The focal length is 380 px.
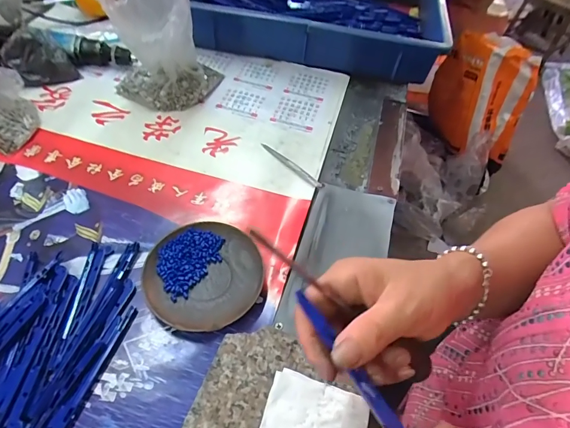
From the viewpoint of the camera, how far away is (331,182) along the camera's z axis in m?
0.470

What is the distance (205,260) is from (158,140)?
7.93 inches

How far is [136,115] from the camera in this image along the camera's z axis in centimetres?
52.0

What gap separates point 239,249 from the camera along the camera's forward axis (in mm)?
395

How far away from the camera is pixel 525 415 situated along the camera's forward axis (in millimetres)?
242

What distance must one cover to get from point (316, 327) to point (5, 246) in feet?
1.143

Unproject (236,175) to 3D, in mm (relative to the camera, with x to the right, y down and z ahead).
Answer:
(-60, -47, 466)

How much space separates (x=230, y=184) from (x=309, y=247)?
0.421ft

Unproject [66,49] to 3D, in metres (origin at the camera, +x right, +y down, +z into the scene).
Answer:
(-0.319, -0.239, 0.548)

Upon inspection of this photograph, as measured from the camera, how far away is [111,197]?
0.434 meters

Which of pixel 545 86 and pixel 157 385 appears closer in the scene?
pixel 157 385

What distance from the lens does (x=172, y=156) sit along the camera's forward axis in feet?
1.590

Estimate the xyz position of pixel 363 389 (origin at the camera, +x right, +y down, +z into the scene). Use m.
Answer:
(0.044, 0.099, 0.212)

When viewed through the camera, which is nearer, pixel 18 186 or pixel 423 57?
pixel 18 186

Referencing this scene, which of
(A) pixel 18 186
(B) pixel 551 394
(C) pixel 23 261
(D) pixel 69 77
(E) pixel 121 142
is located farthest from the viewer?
(D) pixel 69 77

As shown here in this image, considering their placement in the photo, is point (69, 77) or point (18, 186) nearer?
point (18, 186)

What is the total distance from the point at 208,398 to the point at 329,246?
0.628 feet

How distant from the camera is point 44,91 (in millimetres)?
530

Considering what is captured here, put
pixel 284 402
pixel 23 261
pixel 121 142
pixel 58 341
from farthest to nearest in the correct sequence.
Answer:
pixel 121 142
pixel 23 261
pixel 58 341
pixel 284 402

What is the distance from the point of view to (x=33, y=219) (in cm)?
40.7

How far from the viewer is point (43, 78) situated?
531 mm

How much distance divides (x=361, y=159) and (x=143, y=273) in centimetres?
30.5

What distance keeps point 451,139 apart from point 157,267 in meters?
1.210
